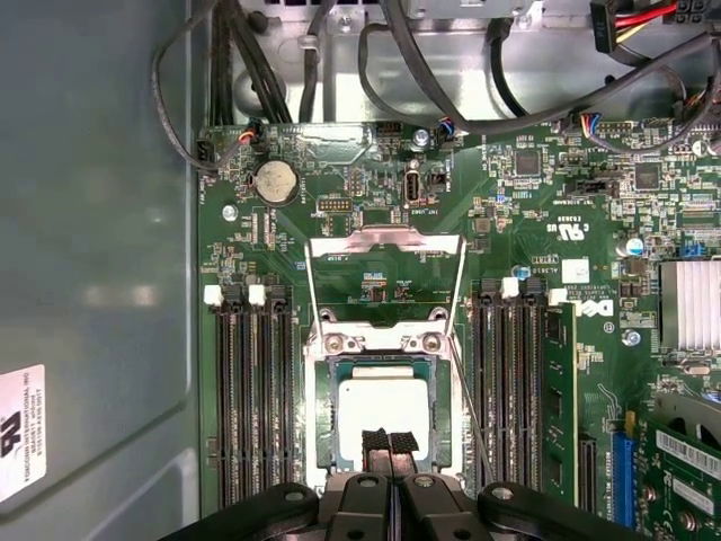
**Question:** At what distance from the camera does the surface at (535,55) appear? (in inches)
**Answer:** Around 9.1 in

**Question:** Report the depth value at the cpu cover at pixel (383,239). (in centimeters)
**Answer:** Around 21.6 cm

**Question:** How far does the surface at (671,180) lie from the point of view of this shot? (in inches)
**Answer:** Around 8.5 in

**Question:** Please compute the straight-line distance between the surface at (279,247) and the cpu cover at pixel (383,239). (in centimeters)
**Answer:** Around 5.1 cm

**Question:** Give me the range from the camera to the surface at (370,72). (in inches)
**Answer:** Around 9.2 in

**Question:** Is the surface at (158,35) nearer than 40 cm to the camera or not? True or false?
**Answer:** True

